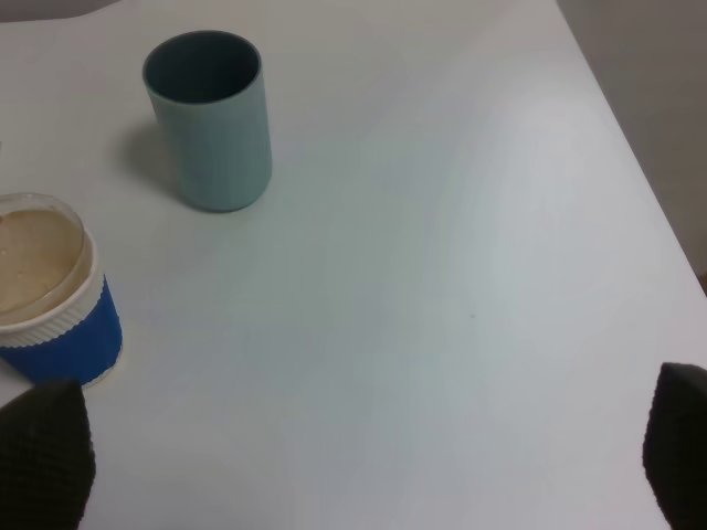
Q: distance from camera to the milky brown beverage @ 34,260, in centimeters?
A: 32.7 centimeters
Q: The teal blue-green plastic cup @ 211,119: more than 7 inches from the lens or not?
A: Yes
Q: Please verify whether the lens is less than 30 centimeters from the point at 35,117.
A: No
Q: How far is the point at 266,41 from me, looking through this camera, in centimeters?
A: 57.6 centimeters
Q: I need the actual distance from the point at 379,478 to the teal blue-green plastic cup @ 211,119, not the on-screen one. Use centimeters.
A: 21.6 centimeters
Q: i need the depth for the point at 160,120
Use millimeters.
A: 395 millimeters
